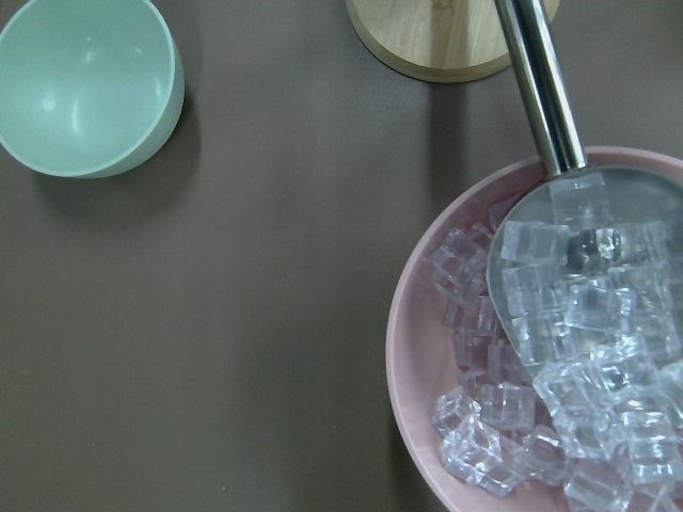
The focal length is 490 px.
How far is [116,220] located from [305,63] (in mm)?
182

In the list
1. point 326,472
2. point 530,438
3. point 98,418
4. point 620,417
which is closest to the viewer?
point 620,417

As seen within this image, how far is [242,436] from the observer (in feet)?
1.118

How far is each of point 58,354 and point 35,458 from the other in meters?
0.076

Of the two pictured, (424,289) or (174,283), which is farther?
(174,283)

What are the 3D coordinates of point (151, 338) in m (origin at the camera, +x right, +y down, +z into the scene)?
(-0.138, 0.061, 0.356)

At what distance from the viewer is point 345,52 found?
1.177 ft

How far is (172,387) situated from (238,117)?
201 millimetres

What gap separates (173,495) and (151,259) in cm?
16.7

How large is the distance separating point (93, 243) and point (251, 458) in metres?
0.195

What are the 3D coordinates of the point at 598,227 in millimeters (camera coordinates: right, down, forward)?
(123, -13, 237)

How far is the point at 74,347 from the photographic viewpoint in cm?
36.3

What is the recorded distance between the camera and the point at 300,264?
1.140 ft

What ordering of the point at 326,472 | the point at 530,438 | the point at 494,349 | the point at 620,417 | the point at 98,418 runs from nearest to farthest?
the point at 620,417 → the point at 530,438 → the point at 494,349 → the point at 326,472 → the point at 98,418

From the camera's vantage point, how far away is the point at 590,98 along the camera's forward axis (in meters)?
0.334

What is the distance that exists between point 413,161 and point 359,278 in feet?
0.296

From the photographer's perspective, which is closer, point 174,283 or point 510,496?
point 510,496

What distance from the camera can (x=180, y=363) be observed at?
352mm

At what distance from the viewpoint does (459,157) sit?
340 millimetres

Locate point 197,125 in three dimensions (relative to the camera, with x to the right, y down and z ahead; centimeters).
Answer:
(-10.8, -9.6, 36.8)

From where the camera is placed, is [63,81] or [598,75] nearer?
[598,75]

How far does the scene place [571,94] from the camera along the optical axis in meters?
0.336

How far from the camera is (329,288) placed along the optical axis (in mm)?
343
